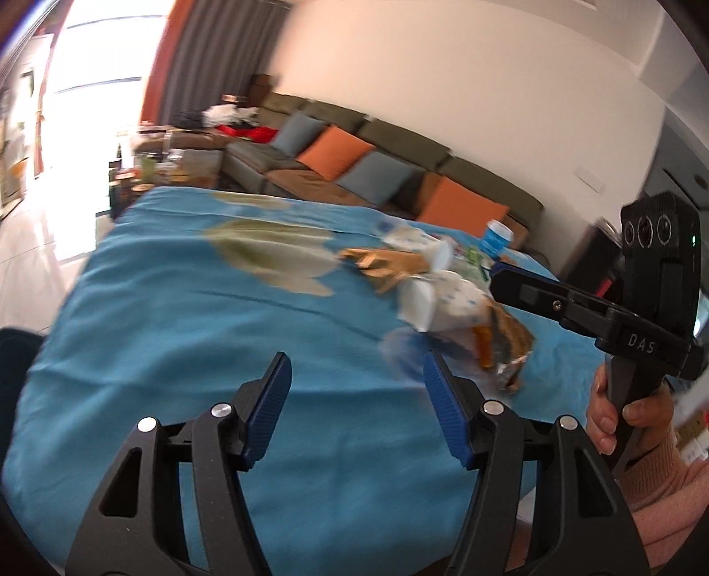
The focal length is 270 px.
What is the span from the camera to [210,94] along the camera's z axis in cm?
231.4

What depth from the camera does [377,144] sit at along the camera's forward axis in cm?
173.8

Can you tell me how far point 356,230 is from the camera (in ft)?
1.188

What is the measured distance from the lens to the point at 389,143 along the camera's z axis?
170.3 centimetres

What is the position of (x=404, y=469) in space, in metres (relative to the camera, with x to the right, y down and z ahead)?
(0.032, 0.118, 0.139)

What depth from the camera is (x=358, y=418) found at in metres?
0.163

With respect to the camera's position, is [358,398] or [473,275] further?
[473,275]

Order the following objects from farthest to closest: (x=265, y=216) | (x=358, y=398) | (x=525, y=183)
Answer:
1. (x=525, y=183)
2. (x=265, y=216)
3. (x=358, y=398)

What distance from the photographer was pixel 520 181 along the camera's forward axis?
1394 mm

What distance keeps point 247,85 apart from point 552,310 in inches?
145.63

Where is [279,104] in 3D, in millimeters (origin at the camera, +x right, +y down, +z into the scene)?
(-754, -1791, 2215)

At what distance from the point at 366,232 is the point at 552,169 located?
5.343 ft

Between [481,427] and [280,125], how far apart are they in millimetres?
2657

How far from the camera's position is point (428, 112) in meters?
1.627

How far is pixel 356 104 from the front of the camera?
6.398ft

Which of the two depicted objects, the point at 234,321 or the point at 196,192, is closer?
the point at 234,321

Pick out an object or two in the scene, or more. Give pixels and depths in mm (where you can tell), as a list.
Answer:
- brown wrapper (386, 263)
- white paper cup (432, 301)
- blue tablecloth (186, 319): 172 mm

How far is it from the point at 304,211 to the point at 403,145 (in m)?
1.604
